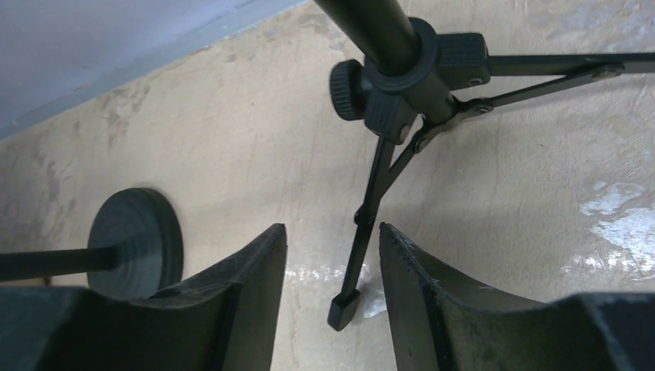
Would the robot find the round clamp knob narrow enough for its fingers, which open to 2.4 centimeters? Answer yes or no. Yes.
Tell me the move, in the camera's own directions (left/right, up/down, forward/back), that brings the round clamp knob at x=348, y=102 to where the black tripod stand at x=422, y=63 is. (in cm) right 2.0; up 0.6; back 1.9
